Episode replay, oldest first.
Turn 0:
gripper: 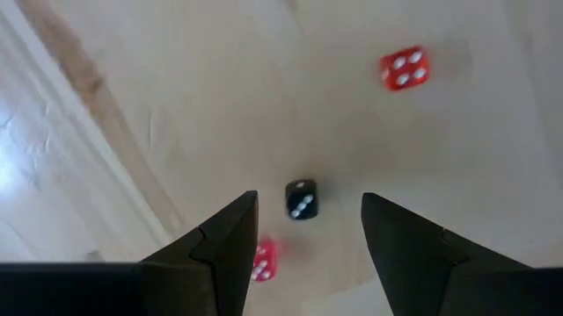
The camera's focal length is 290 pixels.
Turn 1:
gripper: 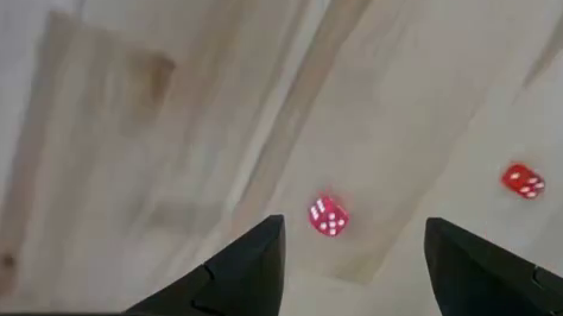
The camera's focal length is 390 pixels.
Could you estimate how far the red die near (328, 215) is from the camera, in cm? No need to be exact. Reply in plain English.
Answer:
19 centimeters, roughly.
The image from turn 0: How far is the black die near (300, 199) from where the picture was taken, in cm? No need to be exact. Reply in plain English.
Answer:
Roughly 12 centimeters from the viewpoint.
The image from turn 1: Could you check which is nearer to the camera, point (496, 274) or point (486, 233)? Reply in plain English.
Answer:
Point (496, 274), I think.
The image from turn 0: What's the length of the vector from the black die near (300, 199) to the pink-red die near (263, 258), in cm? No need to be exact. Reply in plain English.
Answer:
About 4 centimeters apart.
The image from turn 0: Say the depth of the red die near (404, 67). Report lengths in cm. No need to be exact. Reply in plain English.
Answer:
It's roughly 11 centimeters from the lens.
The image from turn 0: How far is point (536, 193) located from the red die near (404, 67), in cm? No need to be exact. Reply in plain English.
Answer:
About 8 centimeters apart.
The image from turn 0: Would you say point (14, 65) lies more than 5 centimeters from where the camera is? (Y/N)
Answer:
Y
